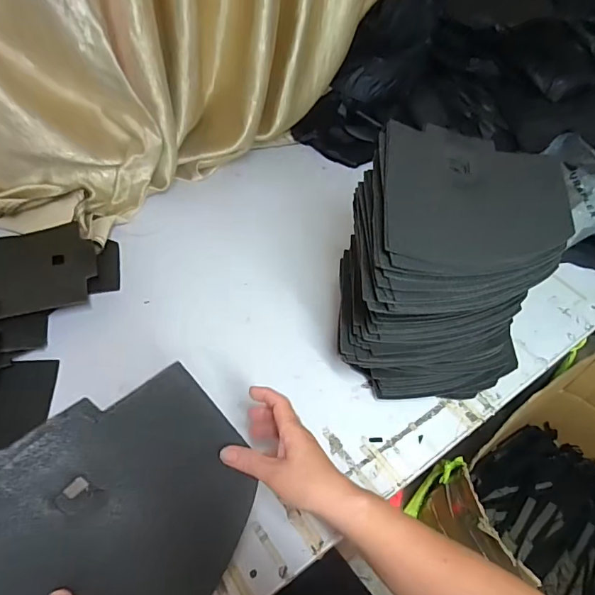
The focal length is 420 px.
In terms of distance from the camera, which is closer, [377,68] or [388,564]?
[388,564]

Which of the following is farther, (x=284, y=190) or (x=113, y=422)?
(x=284, y=190)

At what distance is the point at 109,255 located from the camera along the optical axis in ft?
2.620

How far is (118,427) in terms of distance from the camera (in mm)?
378

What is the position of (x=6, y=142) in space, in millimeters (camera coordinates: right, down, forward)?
(-464, -243, 754)

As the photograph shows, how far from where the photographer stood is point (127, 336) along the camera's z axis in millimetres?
702

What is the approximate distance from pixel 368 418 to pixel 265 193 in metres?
0.554

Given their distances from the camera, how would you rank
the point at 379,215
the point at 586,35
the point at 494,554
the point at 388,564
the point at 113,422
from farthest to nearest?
1. the point at 586,35
2. the point at 494,554
3. the point at 379,215
4. the point at 113,422
5. the point at 388,564

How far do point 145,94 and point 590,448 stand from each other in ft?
4.609

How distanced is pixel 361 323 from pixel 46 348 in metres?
0.482

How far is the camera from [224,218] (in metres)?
0.892

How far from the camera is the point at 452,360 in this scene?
0.568m

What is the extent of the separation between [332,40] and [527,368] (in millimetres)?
777

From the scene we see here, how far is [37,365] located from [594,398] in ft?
4.074

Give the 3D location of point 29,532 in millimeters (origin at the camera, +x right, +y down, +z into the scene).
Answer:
(-206, 184, 332)

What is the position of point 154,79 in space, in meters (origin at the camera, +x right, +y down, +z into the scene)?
(-0.241, -0.371, 0.794)

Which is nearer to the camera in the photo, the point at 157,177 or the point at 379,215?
the point at 379,215

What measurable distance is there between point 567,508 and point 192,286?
108.7cm

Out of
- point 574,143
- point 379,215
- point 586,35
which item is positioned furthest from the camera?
point 586,35

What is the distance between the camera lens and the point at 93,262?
0.740 m

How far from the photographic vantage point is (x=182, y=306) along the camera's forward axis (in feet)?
2.441

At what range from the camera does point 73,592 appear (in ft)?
1.085

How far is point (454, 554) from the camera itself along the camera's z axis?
0.335m
